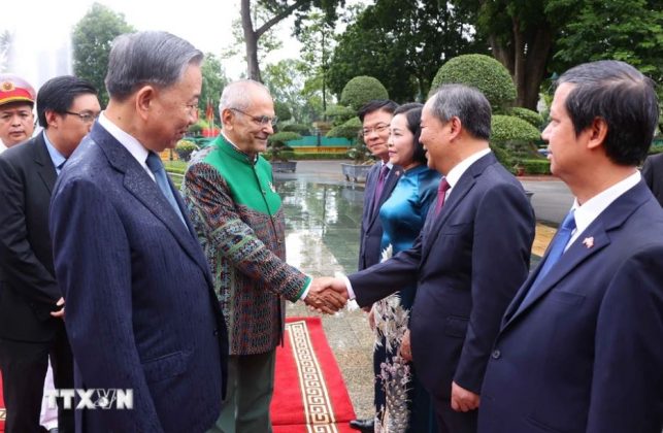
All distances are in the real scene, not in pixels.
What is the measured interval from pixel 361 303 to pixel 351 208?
348 inches

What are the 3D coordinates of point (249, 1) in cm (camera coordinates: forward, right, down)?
(1686, -257, -670)

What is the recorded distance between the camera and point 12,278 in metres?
2.39

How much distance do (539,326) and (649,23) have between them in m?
11.1

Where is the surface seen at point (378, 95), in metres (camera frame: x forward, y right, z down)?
(15.45, 1.35, -3.46)

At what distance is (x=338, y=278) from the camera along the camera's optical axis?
262cm

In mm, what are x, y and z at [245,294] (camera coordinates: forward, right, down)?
(2430, -384, 350)

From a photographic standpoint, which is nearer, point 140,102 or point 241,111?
point 140,102

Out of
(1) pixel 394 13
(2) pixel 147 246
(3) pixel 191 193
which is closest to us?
(2) pixel 147 246

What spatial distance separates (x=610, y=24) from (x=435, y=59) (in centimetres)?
1468

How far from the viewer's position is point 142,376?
140cm

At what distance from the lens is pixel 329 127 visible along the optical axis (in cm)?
3362

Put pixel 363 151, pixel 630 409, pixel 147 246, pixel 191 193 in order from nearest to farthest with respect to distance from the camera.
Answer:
pixel 630 409 → pixel 147 246 → pixel 191 193 → pixel 363 151

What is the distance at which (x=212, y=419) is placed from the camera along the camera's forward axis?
1.68 meters

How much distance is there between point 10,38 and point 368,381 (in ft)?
81.9

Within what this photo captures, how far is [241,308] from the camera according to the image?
242 centimetres

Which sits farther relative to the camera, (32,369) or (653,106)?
(32,369)

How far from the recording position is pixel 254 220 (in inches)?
95.2

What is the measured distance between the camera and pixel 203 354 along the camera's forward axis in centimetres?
162

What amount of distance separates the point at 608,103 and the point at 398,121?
1476mm

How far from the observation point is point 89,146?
4.80ft

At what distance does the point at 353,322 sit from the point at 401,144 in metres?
2.42

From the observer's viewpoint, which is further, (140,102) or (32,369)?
(32,369)
